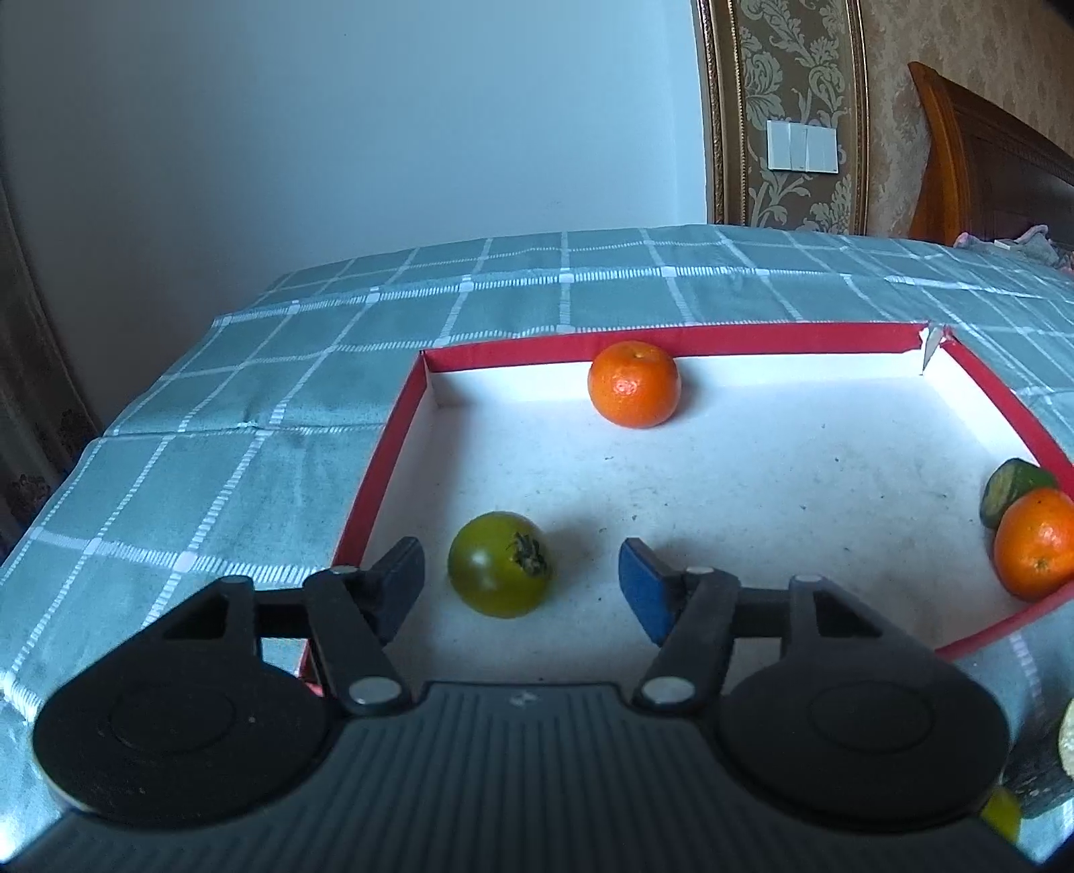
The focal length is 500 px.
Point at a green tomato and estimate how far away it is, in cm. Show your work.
Position in the image: (497, 563)
Edge pixels: (450, 582), (546, 550)
Span in pixels = √((546 − 450)² + (582 − 550)²) = 101 px
Actual span ≈ 3.2 cm
Depth = focal length × actual span ÷ span in pixels = 500 × 3.2 ÷ 101 = 15.8 cm
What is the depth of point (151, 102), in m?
0.507
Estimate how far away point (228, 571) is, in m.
0.191
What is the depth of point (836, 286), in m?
0.377
